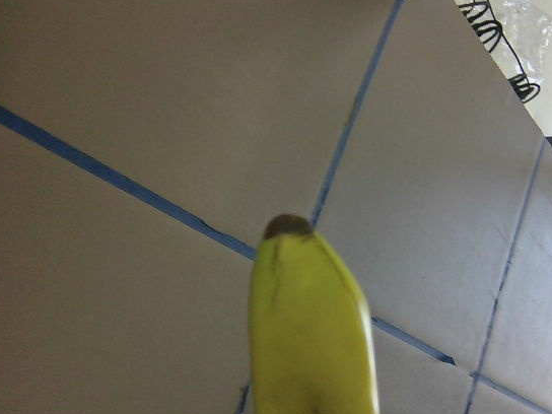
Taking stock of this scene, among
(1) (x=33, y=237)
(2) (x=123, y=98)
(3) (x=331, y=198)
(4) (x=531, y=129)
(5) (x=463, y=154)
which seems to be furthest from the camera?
(4) (x=531, y=129)

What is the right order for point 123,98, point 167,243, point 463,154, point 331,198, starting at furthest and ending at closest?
point 463,154 → point 331,198 → point 167,243 → point 123,98

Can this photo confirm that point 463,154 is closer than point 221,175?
No

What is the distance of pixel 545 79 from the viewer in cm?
95.6

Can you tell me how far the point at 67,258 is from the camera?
324 millimetres

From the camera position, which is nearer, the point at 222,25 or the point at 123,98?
the point at 123,98

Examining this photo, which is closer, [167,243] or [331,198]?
[167,243]

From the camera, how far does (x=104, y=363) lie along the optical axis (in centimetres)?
34.5

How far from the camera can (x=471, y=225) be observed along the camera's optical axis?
0.644m

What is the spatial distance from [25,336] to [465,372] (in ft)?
1.878

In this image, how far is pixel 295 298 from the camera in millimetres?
132

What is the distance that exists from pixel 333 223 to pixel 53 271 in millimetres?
264

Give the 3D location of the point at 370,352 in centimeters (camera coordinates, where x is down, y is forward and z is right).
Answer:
(4.1, 13.4, 2.7)

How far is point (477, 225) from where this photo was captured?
0.655m

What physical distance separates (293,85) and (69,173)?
213 millimetres

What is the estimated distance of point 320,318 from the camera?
0.423ft

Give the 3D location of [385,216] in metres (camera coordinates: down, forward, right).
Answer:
(0.011, 0.530, 0.123)

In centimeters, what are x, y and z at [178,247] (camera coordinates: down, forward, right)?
(3.2, 37.5, -7.7)

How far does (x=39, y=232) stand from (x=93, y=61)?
12.2 cm

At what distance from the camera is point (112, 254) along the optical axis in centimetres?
34.3

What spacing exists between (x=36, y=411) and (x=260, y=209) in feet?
0.738

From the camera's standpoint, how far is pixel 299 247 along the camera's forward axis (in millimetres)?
145

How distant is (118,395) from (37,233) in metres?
0.135
